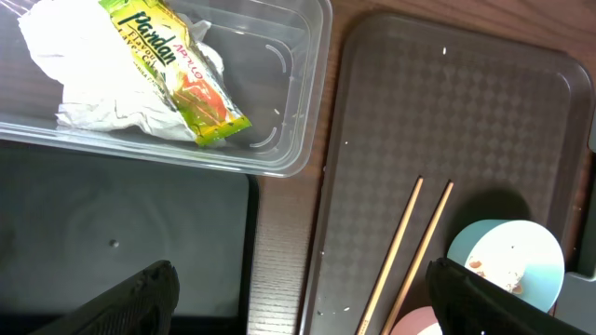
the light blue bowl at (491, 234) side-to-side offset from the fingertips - right: 21.2 cm
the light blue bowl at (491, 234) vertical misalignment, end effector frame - down: 14.0 cm
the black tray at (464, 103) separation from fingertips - 31.6 cm
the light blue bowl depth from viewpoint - 33.3 cm
